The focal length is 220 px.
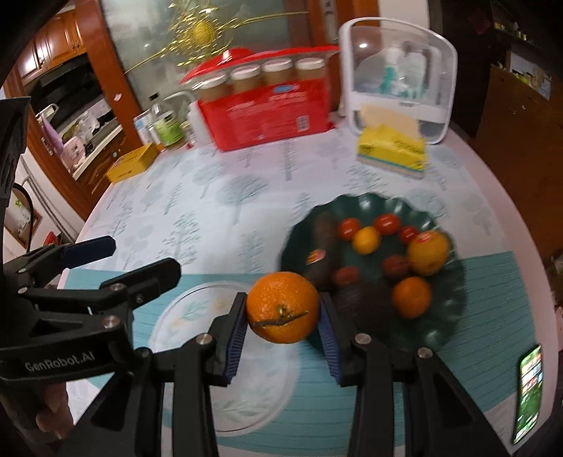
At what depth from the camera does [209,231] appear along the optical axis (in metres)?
0.335

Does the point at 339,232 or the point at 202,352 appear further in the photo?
the point at 339,232

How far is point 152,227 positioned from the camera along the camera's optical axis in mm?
368

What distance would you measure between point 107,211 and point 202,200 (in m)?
0.347

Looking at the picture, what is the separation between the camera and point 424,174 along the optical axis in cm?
33.5

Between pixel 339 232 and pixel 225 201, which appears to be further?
pixel 225 201

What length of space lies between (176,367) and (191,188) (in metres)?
0.418

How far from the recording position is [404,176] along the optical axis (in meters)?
0.339

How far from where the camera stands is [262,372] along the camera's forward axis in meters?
0.205

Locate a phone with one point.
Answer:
(530, 393)

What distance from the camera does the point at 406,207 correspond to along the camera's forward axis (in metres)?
0.269

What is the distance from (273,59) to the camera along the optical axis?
12.32 inches

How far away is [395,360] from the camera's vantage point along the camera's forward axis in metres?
0.063

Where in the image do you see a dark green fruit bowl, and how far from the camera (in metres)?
(454, 302), 0.183 metres

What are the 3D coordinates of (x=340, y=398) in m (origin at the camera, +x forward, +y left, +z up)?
(0.175, -0.060, -0.163)

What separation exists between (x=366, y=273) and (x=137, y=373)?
0.807ft

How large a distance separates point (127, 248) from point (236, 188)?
25.3cm

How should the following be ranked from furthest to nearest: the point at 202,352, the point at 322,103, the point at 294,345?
the point at 322,103, the point at 294,345, the point at 202,352

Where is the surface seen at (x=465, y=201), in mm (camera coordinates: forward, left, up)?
(285, -338, 75)
